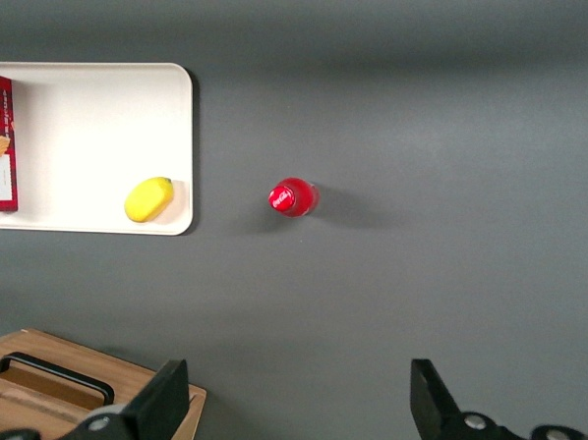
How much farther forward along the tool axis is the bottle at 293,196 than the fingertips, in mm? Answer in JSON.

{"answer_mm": 301}

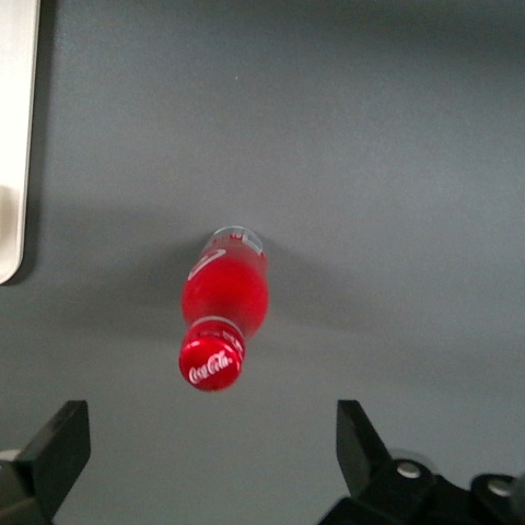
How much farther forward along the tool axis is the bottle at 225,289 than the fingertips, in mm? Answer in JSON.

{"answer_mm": 71}

